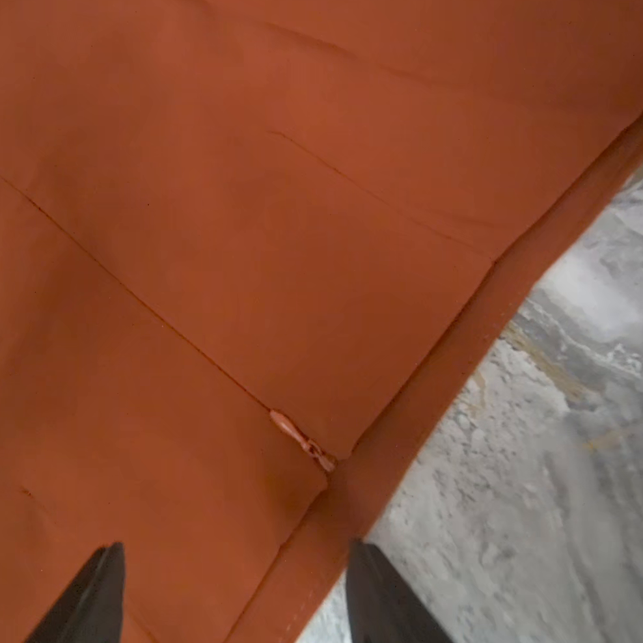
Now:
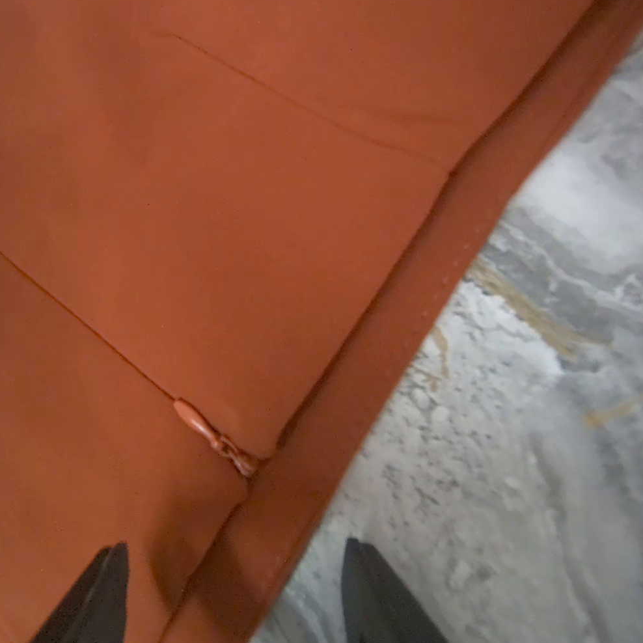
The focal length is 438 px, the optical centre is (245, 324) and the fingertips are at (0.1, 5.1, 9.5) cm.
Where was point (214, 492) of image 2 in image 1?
[303, 482]
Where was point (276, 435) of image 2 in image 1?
[353, 443]
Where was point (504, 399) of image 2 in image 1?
[526, 426]
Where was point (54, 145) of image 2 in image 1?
[176, 206]
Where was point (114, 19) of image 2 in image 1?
[233, 117]
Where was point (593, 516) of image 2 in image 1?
[589, 514]
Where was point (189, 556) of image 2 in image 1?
[281, 529]
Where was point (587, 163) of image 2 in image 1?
[589, 263]
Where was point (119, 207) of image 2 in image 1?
[232, 260]
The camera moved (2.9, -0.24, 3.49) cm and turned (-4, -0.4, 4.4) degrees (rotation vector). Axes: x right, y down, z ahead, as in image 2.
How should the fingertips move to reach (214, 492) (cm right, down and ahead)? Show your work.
In image 1: (303, 482)
Lens distortion: small
With the camera's turn undone = (303, 482) rotated by (4, 0.4, -4.4) degrees = (315, 444)
Disparity in x = 315 - 214 = 101 px
Pixels from centre = 315 - 245 = 70 px
Depth = (focal length * move right - pixels from centre * move ahead) / disparity = (438 * 2.9 - 70 * 3.49) / 101 = (1270.2 - 244.3) / 101 = 1025.9 / 101 = 10.2 cm
Right of the camera: about -0.7 cm
Down from the camera: about 3.6 cm
Offset = (right, down, depth) - fingertips = (-0.7, 3.6, 10.2) - (0.1, 5.1, 9.5) = (-0.8, -1.5, 0.7) cm
Would closing now pinch that exact spot? maybe
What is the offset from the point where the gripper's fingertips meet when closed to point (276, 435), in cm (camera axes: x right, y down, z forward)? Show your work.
In image 1: (353, 443)
Lens distortion: small
With the camera's turn undone = (353, 443) rotated by (4, 0.4, -4.4) degrees = (362, 402)
Disparity in x = 362 - 276 = 86 px
Pixels from centre = 362 - 245 = 117 px
Depth = (focal length * move right - pixels from centre * move ahead) / disparity = (438 * 2.9 - 117 * 3.49) / 86 = (1270.2 - 408.33) / 86 = 861.87 / 86 = 10.0 cm
Right of the camera = (x - centre x) * depth / focal length = (276 - 245) * 10.0 / 438 = 0.7 cm
Down from the camera = (y - centre y) * depth / focal length = (435 - 324) * 10.0 / 438 = 2.5 cm
Offset = (right, down, depth) - fingertips = (0.7, 2.5, 10.0) - (0.1, 5.1, 9.5) = (0.6, -2.6, 0.5) cm
Would closing now pinch that exact spot? no
